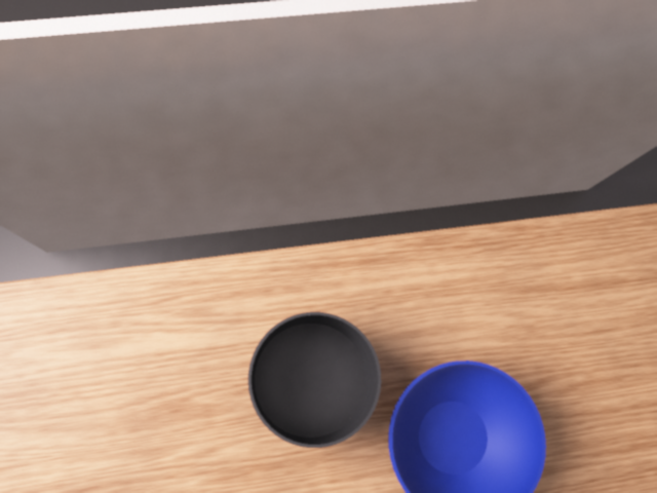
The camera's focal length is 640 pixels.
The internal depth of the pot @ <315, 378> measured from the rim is 9.3 cm.
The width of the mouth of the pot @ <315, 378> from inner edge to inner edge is 13.9 cm.
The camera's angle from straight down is 13°.
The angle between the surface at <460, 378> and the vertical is 39°.
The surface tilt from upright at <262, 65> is 0°.
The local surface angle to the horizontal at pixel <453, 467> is 0°.
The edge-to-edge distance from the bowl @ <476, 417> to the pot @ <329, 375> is 2.5 cm.
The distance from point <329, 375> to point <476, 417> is 18.9 cm.
